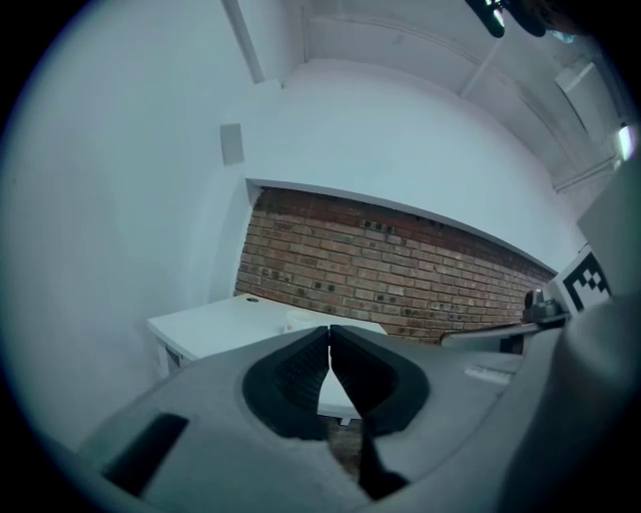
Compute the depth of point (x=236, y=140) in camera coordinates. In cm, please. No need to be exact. Approximately 63 centimetres.
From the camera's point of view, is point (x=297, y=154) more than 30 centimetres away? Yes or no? Yes.
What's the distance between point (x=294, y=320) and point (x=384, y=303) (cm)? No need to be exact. Approximately 58 centimetres.
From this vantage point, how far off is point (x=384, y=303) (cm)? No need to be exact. Approximately 81 centimetres.
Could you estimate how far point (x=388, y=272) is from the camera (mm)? Approximately 827 millimetres.
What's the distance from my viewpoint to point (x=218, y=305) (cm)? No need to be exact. Approximately 56 centimetres.
